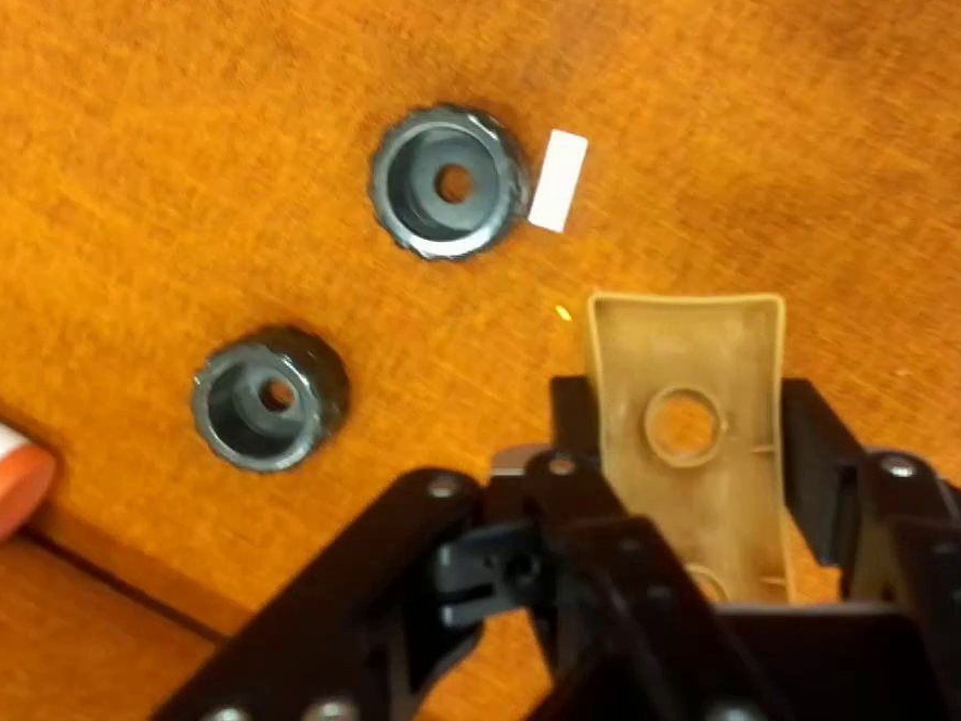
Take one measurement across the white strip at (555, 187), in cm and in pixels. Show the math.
Physical size ≈ 4.0 cm
Endpoints: (544, 229), (570, 133)
Size in the image = √((570 − 544)² + (229 − 133)²) = 99 px
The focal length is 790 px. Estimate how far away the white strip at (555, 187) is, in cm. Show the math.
Depth = focal length × physical size / size in the image = 790 × 4.0 / 99 = 31.9 cm
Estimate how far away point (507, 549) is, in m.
0.118
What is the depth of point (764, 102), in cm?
30.9
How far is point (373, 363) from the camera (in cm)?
35.7
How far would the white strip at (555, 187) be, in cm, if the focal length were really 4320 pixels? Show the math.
Depth = focal length × physical size / size in the image = 4320 × 4.0 / 99 = 174.5 cm
